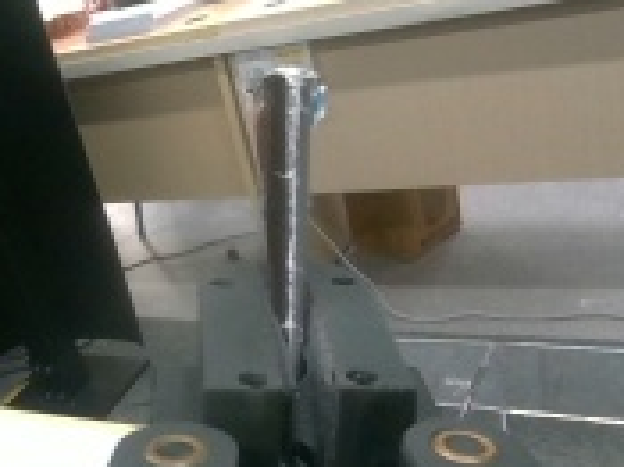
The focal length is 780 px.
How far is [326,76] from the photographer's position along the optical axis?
1.63 metres

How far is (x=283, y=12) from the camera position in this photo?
1.59 m

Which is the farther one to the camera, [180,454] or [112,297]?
[112,297]

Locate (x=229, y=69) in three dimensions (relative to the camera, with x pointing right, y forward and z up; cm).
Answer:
(-18.4, 169.7, 35.6)

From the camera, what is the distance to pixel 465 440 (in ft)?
0.24

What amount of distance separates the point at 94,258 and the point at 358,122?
2.047ft

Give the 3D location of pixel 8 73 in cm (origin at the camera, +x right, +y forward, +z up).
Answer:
(-58.0, 143.0, 30.8)

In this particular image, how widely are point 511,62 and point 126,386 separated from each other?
1077 mm

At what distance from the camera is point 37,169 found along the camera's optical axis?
1.53 meters

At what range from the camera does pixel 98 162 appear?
1.98 meters

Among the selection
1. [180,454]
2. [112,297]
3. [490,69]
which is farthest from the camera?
[112,297]

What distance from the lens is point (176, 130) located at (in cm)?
183.4

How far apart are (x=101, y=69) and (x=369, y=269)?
2.792ft

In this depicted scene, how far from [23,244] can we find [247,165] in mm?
542

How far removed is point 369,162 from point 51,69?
69.0 centimetres

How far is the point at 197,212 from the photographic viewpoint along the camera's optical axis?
271.0cm

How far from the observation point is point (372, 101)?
162.3cm

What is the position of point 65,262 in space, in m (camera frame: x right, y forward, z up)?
(-0.537, 1.631, -0.061)

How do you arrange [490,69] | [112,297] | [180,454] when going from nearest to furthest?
[180,454], [490,69], [112,297]

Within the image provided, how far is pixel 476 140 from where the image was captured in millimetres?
1595

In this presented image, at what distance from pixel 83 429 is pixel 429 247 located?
1596mm

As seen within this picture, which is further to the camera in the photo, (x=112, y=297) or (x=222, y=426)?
(x=112, y=297)

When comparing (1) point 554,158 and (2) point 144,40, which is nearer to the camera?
(1) point 554,158
